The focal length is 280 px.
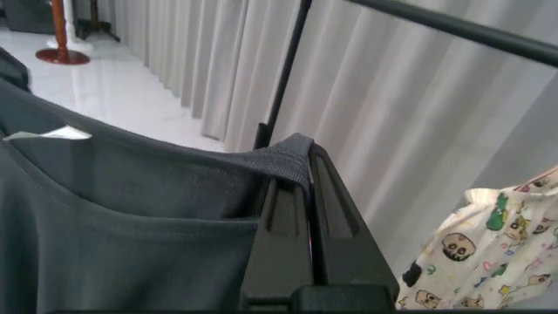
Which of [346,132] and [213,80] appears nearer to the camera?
[346,132]

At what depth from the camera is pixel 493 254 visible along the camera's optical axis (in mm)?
407

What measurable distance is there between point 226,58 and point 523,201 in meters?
1.753

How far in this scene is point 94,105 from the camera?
1.989 m

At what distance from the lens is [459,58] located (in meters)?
0.912

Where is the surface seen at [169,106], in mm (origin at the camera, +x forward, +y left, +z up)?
(2302, 874, 405)

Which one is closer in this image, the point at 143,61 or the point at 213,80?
the point at 213,80

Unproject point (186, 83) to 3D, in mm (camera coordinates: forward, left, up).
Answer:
(2254, 723, 585)

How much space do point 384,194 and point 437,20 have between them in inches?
33.60

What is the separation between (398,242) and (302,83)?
0.870 meters

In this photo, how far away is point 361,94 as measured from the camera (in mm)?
1213

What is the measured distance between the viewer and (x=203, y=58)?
2000 millimetres

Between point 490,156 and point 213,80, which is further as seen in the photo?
point 213,80

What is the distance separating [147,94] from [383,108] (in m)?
1.981

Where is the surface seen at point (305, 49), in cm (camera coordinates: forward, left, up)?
(136.4, -14.1, 51.9)

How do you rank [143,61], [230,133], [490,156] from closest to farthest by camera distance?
1. [490,156]
2. [230,133]
3. [143,61]

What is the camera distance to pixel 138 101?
223.5 cm

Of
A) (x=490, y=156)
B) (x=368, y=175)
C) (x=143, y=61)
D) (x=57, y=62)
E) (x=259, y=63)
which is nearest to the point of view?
(x=490, y=156)

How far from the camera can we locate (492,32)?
1.347ft

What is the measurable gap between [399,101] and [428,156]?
0.775 feet

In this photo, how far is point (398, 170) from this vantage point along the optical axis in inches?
44.73

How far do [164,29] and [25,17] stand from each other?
144.0 cm

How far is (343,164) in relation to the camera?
134.6 centimetres
